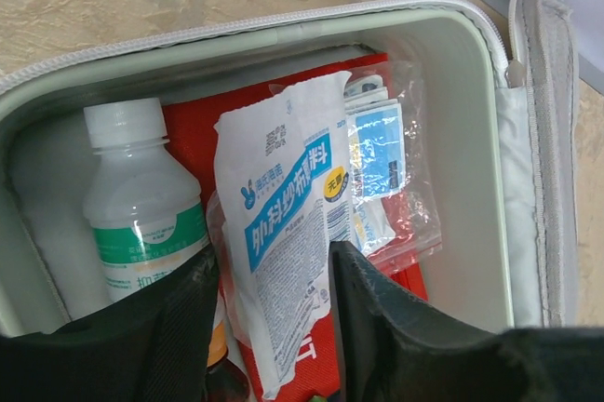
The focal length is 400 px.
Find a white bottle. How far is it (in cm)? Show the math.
Location: (141, 202)
Endpoints: (84, 209), (190, 174)
Apparent span = √((190 − 84)² + (209 − 174)²) = 112 px
Real span ≈ 4.1 cm
Distance = focal length × real span / apparent span = 400 × 4.1 / 112 = 14.6 cm
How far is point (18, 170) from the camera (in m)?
0.161
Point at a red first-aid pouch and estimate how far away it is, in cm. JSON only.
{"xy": [194, 115], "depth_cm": 18.3}
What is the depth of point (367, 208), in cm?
22.3
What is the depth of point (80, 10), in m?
0.172
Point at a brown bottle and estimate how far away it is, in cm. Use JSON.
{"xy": [223, 382], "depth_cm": 18.0}
